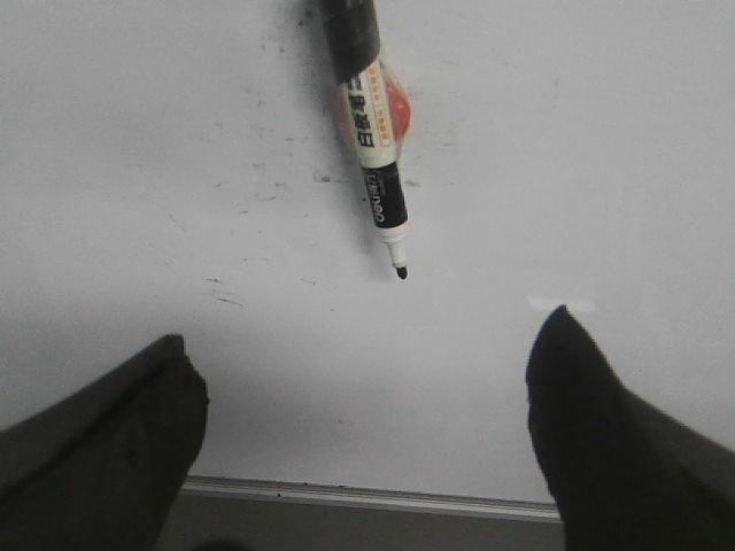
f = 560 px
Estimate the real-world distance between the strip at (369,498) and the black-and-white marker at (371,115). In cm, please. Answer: 26.7cm.
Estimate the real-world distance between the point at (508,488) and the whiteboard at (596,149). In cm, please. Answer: 22.9cm.
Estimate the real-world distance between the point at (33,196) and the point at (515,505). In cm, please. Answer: 33.3cm.
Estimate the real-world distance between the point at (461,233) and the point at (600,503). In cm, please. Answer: 18.8cm.
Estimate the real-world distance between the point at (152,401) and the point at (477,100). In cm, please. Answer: 18.4cm.
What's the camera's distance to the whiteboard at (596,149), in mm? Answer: 241mm.
